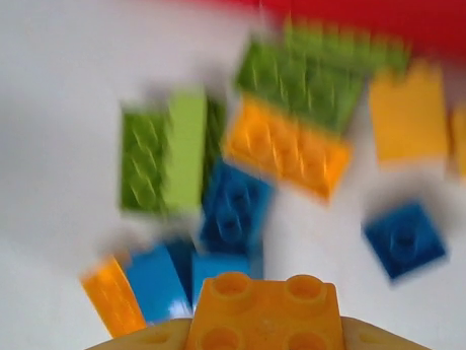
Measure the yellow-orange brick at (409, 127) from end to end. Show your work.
Actual size ≈ 4.0 cm
Edge pixels: (403, 75), (413, 161)
Apparent size = sqrt((413 - 403)^2 + (161 - 75)^2) = 87 px
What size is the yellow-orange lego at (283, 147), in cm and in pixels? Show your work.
Actual size ≈ 6.2 cm
Edge pixels: (235, 126), (343, 173)
Apparent size = sqrt((343 - 235)^2 + (173 - 126)^2) = 118 px
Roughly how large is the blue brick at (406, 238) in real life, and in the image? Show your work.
Actual size ≈ 3.0 cm
Edge pixels: (376, 253), (433, 226)
Apparent size = sqrt((433 - 376)^2 + (253 - 226)^2) = 63 px
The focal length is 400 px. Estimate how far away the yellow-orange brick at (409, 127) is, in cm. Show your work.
Depth = focal length * actual size / apparent size = 400 * 4.0 / 87 = 18.4 cm
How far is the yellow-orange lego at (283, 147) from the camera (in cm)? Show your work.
Depth = focal length * actual size / apparent size = 400 * 6.2 / 118 = 21.0 cm
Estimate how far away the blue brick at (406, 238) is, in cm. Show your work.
Depth = focal length * actual size / apparent size = 400 * 3.0 / 63 = 19.0 cm
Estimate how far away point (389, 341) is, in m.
0.08
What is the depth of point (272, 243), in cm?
23.6
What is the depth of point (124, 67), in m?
0.25
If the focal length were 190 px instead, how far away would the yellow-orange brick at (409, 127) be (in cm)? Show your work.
Depth = focal length * actual size / apparent size = 190 * 4.0 / 87 = 8.7 cm
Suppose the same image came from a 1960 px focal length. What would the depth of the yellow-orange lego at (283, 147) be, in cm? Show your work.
Depth = focal length * actual size / apparent size = 1960 * 6.2 / 118 = 103.0 cm
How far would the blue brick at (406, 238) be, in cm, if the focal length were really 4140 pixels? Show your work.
Depth = focal length * actual size / apparent size = 4140 * 3.0 / 63 = 197.1 cm
